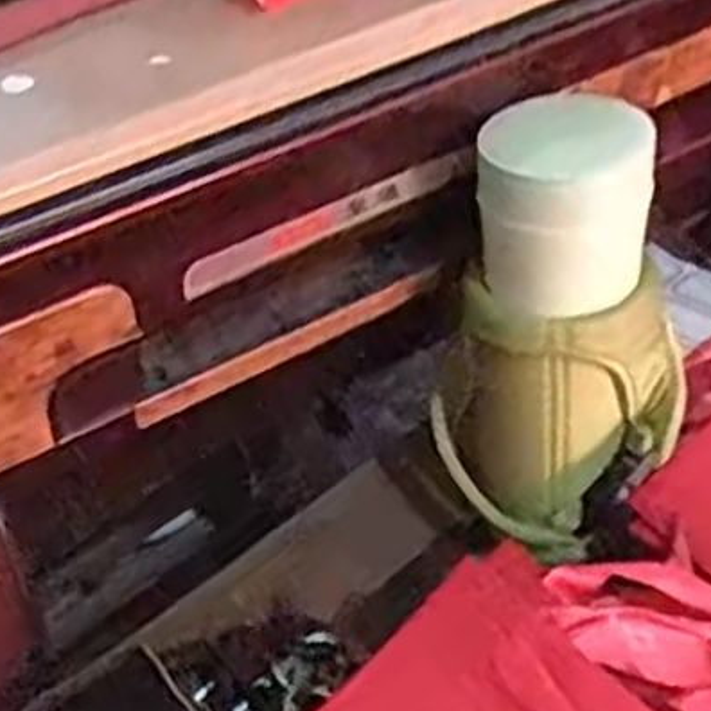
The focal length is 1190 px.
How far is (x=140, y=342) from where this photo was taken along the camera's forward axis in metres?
0.469

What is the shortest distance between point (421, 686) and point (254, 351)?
159mm

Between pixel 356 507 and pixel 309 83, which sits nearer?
pixel 309 83

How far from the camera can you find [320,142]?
0.468 m

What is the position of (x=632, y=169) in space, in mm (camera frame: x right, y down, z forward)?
(107, -72, 487)

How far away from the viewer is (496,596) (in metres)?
0.460

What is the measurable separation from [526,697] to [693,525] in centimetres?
14.2

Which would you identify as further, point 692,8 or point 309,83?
point 692,8

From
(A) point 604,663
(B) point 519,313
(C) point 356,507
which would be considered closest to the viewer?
(A) point 604,663

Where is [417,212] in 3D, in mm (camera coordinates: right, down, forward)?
(26, -61, 527)

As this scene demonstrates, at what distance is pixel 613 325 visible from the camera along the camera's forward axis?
516mm

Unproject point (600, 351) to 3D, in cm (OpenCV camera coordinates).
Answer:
(10.1, -0.1, 51.4)

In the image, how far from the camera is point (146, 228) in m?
0.443

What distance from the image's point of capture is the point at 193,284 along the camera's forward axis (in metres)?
0.469

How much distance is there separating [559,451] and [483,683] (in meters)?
0.146

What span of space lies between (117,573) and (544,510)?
22.57 inches

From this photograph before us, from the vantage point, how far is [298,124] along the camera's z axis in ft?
1.515

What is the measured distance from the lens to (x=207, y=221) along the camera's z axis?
45.7 centimetres

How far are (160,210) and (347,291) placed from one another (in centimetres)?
11.9

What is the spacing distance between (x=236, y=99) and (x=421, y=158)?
0.093 m

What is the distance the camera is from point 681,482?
55.0cm

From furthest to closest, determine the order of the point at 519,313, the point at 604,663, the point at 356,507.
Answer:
1. the point at 356,507
2. the point at 519,313
3. the point at 604,663
